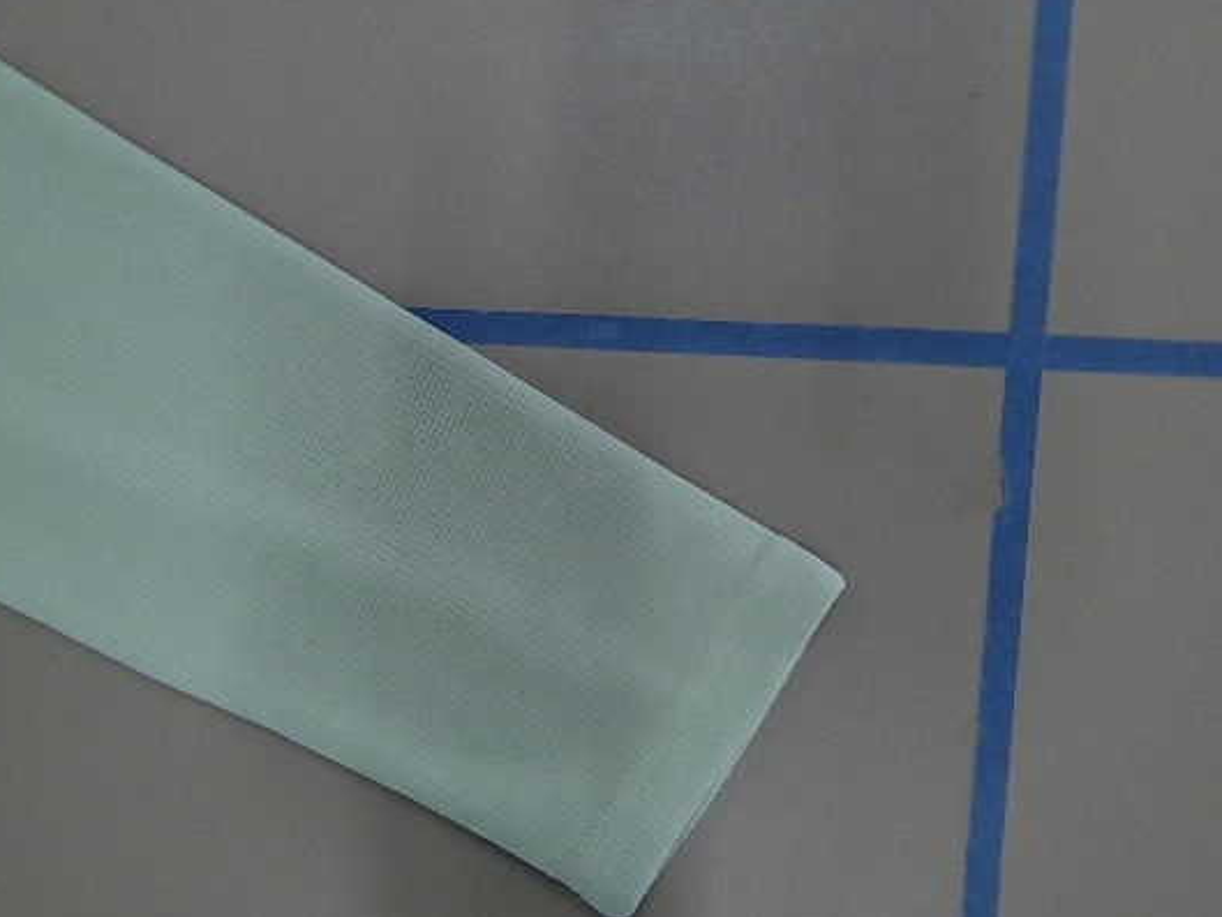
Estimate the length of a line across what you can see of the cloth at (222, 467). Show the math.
Physical size ~ 14.0 cm
Opposite edges: (109, 654), (341, 273)
Size in the image = sqrt((341 - 109)**2 + (654 - 273)**2) = 446 px
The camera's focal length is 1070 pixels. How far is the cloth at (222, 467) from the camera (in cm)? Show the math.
Distance from the camera = focal length * physical size / size in the image = 1070 * 14.0 / 446 = 33.6 cm
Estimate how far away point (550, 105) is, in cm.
31.6
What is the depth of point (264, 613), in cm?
33.2
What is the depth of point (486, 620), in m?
0.325
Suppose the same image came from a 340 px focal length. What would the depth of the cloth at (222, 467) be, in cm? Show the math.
Distance from the camera = focal length * physical size / size in the image = 340 * 14.0 / 446 = 10.7 cm
